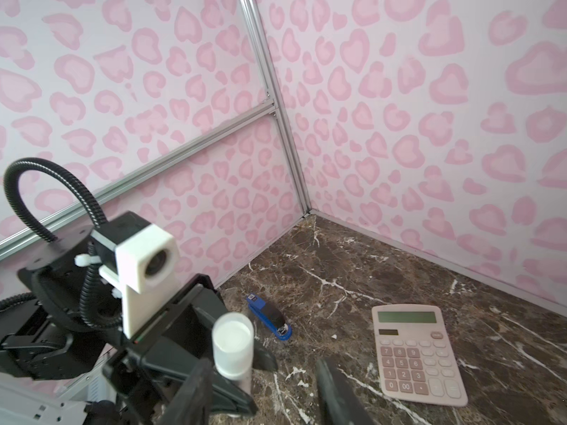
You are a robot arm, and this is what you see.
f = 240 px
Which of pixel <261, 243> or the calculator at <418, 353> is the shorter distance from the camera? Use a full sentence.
Of pixel <261, 243> and the calculator at <418, 353>, the camera is closer to the calculator at <418, 353>.

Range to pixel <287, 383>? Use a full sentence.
In camera coordinates, pixel <287, 383> has a depth of 18.8 inches.

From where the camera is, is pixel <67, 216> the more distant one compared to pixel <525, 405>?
yes

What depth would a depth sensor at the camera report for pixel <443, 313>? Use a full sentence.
Along the camera's viewing axis, pixel <443, 313> is 19.9 inches out.

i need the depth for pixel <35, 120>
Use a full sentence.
The depth of pixel <35, 120> is 18.5 inches.

